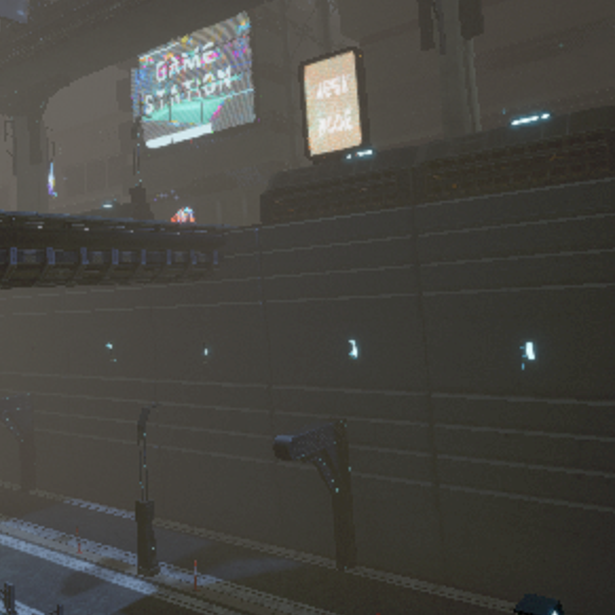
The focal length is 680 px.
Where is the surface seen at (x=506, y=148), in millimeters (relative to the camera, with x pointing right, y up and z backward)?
(5749, 4882, -21836)

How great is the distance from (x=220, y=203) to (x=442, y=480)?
2256cm

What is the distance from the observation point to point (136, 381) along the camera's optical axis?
97.2 feet

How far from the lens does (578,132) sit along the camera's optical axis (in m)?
20.9

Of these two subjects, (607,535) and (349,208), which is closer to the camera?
(607,535)

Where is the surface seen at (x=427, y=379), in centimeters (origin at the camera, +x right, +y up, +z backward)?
(359, -220, -2327)

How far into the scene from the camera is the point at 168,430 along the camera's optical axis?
28.8 meters

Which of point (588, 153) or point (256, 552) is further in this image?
point (256, 552)

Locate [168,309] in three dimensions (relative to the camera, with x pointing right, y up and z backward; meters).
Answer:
(-6.06, -0.07, -28.44)

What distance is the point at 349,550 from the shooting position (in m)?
24.4

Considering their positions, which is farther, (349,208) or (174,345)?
(174,345)

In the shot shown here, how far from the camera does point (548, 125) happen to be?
21510mm

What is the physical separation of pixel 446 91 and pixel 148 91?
23708 mm

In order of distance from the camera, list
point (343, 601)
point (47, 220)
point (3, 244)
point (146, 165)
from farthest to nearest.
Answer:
point (146, 165), point (343, 601), point (47, 220), point (3, 244)

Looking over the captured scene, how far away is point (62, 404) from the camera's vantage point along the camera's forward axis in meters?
32.4

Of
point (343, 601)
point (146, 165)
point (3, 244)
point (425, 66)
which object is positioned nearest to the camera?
point (3, 244)

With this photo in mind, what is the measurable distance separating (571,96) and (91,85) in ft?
118

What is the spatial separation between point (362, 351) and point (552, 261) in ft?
21.8

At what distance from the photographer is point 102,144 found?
51.2m

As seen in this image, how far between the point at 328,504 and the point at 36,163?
87.4 ft

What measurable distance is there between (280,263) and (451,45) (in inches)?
385

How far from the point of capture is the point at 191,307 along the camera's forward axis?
27.8 metres

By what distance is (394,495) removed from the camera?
2379 cm
